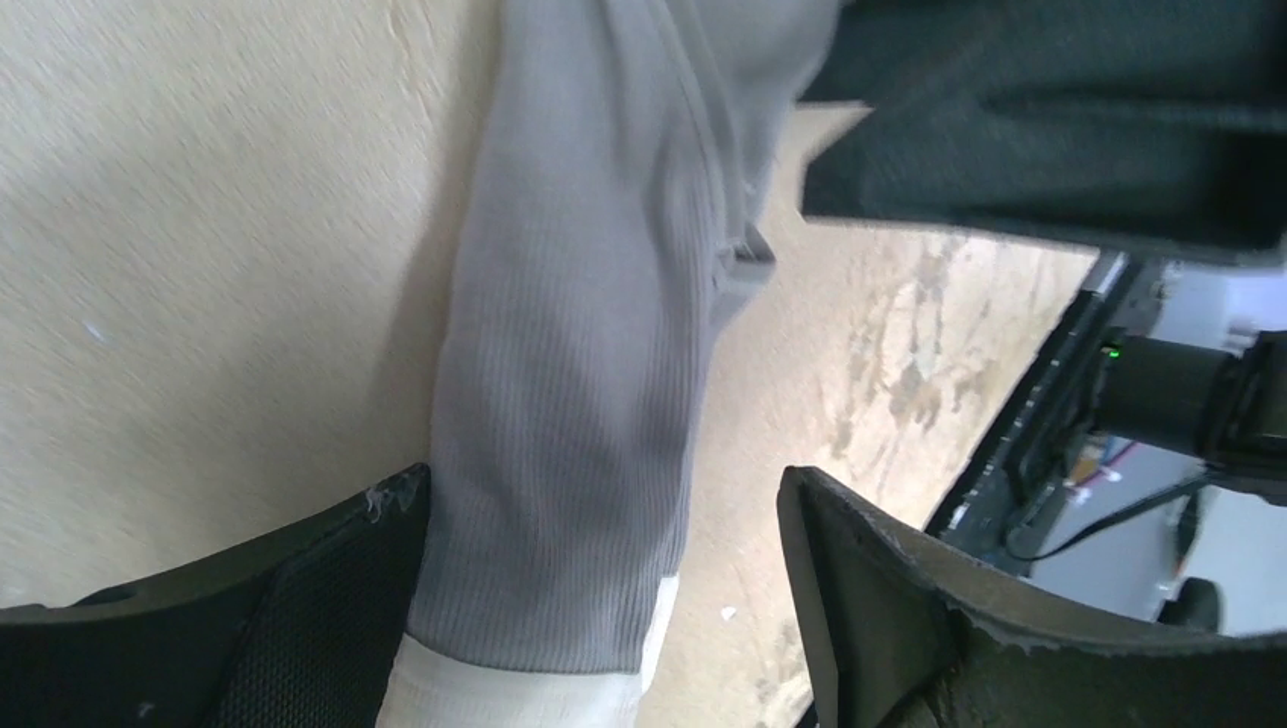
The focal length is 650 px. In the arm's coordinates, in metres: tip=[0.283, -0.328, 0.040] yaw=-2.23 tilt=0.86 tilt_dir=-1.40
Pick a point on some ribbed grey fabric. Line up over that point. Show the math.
Ribbed grey fabric: at (613, 258)
Spot straight below the gripper: (608, 474)
Gap right in the image ≈ 0.009 m
Gap up in the image ≈ 0.049 m
Image right, in the arm's axes = (cos(yaw), sin(yaw)) = (cos(-2.23), sin(-2.23)) = (-0.612, -0.790)
Image up, in the arm's axes = (-sin(yaw), cos(yaw)) = (0.790, -0.612)
Move = gap right × image right + gap up × image up = 0.009 × (-0.612, -0.790) + 0.049 × (0.790, -0.612) = (0.033, -0.037) m
Goal = tip + move = (0.283, -0.328) + (0.033, -0.037) = (0.316, -0.365) m
Length of the move = √(0.033² + (-0.037)²) = 0.050 m
Already lined up (within 0.02 m)? 0.050 ≥ 0.02, so no
